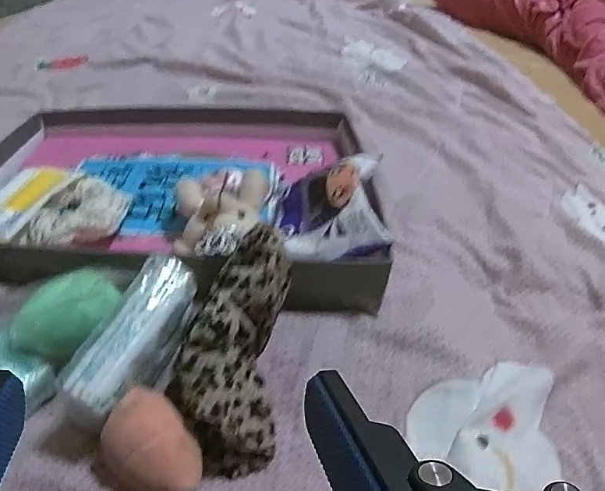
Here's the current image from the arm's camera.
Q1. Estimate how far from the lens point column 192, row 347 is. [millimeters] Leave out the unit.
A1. 191

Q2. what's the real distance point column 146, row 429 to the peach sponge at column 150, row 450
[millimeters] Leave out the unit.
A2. 9

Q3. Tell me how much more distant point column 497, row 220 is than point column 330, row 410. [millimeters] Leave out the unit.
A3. 261

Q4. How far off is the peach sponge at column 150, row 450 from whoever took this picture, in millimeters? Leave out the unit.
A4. 166

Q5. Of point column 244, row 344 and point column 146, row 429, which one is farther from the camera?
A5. point column 244, row 344

